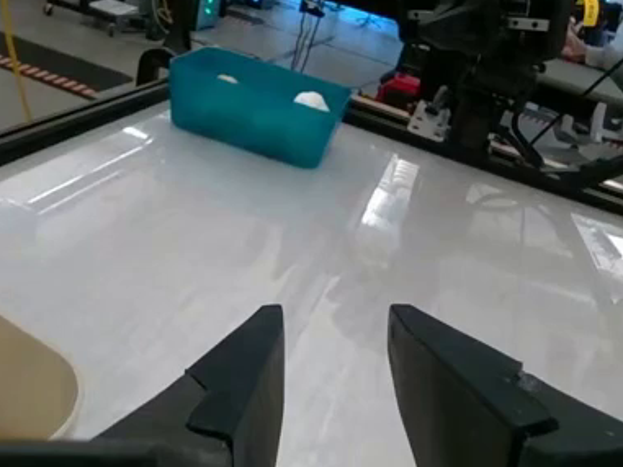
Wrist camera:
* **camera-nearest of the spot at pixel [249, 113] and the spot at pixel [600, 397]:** The spot at pixel [600, 397]
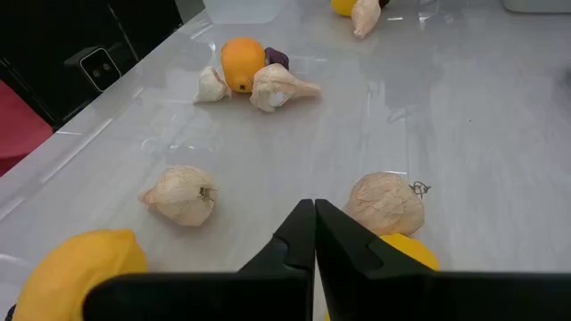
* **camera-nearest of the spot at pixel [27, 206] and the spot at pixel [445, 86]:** The spot at pixel [27, 206]
